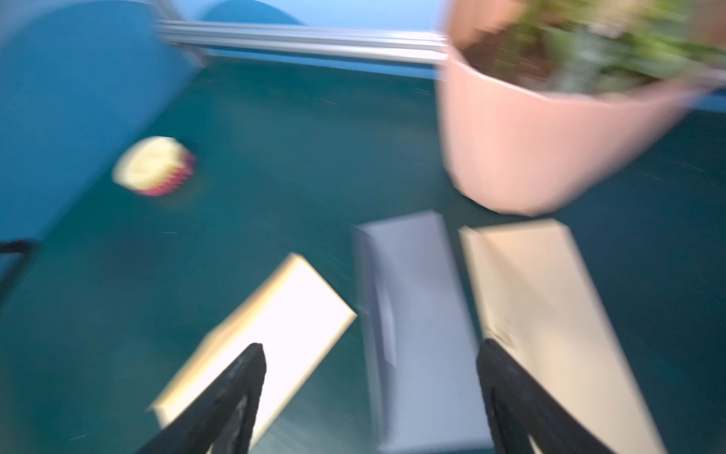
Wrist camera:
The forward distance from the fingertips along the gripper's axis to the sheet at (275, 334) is 14.8 centimetres.
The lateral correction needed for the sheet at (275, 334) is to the left.
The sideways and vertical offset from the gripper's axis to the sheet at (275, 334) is 10.6 centimetres left and 16.8 centimetres down.
